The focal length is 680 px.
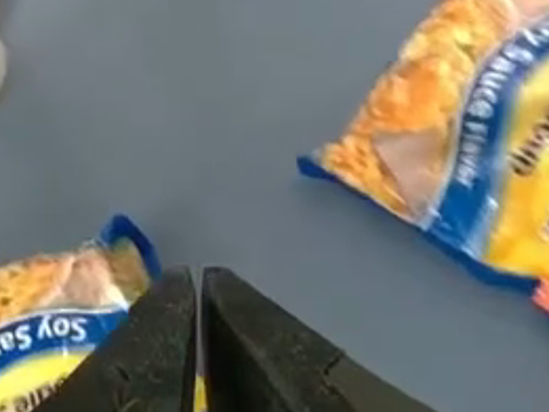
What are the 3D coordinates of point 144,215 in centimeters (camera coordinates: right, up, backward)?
(-6.3, -0.5, -32.2)

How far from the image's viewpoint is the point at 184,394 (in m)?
0.067

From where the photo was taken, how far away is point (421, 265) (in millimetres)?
278

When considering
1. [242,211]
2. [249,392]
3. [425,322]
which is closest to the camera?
[249,392]

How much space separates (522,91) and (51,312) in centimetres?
19.7

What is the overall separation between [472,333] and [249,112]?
0.479ft

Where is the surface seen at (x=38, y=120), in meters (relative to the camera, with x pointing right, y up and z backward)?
(-0.136, 0.049, -0.376)

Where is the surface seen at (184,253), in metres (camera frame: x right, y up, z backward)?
(-0.041, -0.021, -0.305)

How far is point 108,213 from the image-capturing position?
1.076ft

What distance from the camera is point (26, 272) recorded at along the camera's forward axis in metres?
0.284

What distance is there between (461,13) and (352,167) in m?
0.077

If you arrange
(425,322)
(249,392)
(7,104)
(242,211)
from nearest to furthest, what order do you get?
(249,392) → (425,322) → (242,211) → (7,104)

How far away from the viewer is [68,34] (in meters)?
0.411

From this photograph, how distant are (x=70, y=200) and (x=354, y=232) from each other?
0.470ft

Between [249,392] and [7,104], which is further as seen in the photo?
[7,104]

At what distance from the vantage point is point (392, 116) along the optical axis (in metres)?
0.283

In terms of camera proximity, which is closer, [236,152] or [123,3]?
[236,152]

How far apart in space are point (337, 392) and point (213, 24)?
33.9 centimetres

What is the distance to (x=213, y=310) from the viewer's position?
8.9 cm

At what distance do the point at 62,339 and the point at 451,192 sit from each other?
0.520ft

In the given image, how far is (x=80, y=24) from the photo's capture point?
41.3cm

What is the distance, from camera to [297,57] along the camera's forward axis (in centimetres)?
35.3

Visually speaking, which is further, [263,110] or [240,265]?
[263,110]
